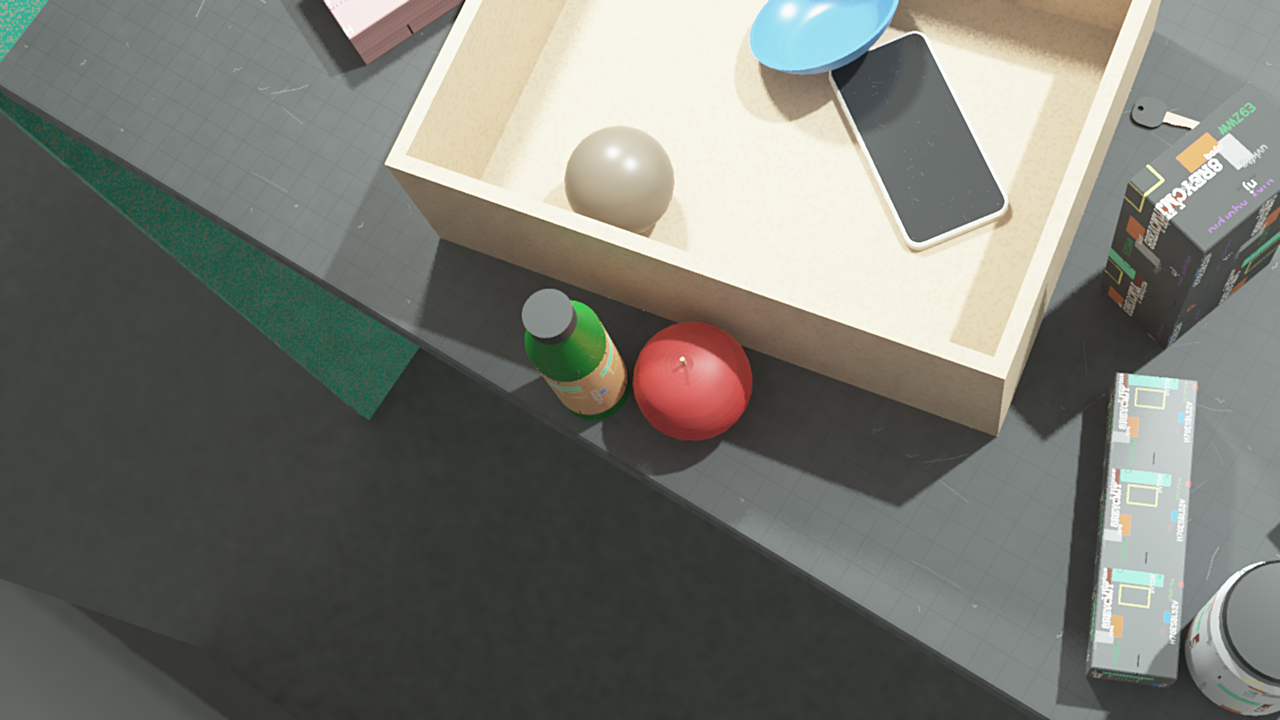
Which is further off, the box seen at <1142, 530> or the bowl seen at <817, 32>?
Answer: the bowl
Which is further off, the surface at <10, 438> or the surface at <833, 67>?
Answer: the surface at <10, 438>
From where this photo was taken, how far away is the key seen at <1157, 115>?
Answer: 1058 mm
